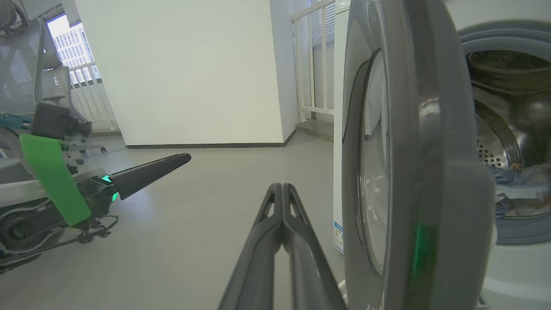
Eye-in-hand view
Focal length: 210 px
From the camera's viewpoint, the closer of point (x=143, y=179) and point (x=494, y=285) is point (x=143, y=179).
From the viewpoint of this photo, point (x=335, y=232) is sixty-nine centimetres away.
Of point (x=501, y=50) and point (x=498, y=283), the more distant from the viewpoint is point (x=498, y=283).
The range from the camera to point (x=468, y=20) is twenty-seven centimetres.
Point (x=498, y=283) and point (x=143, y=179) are fifty-six centimetres apart.
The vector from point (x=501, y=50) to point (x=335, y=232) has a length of sixty centimetres.
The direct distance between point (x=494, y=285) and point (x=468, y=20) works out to forty-one centimetres.
